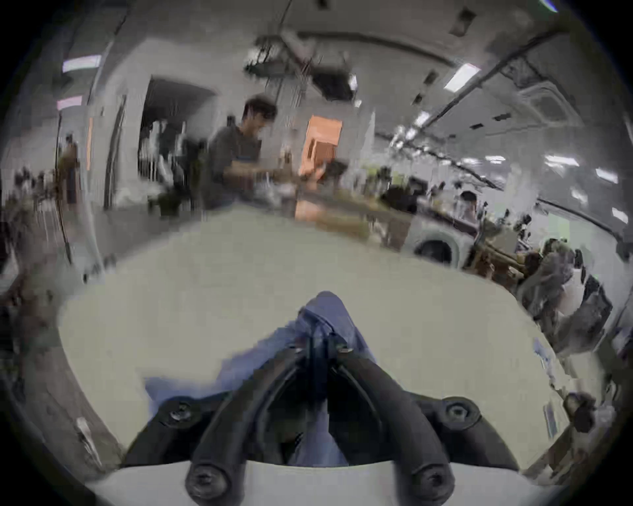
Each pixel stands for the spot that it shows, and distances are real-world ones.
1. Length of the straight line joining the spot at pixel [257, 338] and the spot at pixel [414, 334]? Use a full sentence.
The direct distance between the spot at pixel [257, 338] and the spot at pixel [414, 334] works out to 0.447 meters.
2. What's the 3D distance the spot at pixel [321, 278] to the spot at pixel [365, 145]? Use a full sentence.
The spot at pixel [321, 278] and the spot at pixel [365, 145] sit about 6.096 meters from each other.
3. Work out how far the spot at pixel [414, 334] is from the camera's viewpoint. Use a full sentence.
The spot at pixel [414, 334] appears at a camera distance of 0.487 meters.
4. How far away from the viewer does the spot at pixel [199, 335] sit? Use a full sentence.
The camera's distance to the spot at pixel [199, 335] comes out to 0.350 meters.
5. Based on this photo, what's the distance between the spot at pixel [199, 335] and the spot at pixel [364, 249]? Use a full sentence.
The spot at pixel [364, 249] lies at a distance from the spot at pixel [199, 335] of about 0.931 meters.
